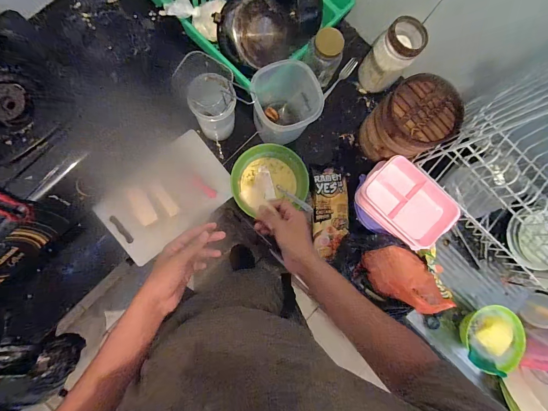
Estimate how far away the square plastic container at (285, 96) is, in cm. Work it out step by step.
Endpoints: (287, 59), (287, 144)
Physical span ~ 19.6 cm
Apparent span = 144 - 59 = 85 px
Focal length ~ 280 px
Depth = focal length * physical span / apparent span = 280 * 19.6 / 85 = 64.6 cm
